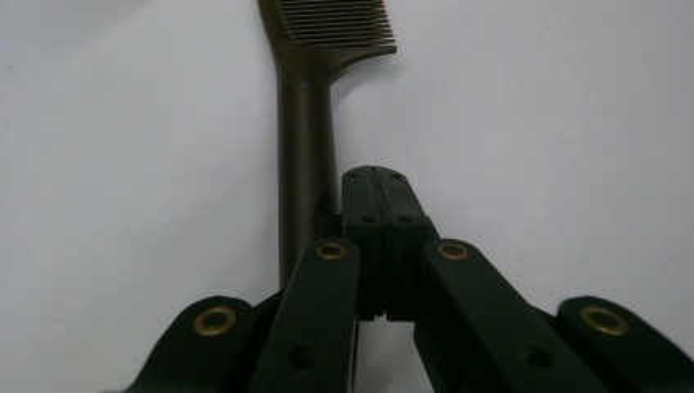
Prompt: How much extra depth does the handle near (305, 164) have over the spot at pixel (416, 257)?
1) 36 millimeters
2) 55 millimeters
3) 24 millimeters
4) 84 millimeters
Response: 3

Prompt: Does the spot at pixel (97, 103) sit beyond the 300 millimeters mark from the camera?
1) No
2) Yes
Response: 1

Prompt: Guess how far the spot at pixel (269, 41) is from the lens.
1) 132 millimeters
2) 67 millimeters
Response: 1

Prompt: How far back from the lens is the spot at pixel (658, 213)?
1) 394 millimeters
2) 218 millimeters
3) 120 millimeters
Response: 3

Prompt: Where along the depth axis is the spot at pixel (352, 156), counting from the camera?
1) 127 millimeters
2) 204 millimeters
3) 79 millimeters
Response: 1

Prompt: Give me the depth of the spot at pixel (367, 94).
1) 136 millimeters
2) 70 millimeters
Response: 1

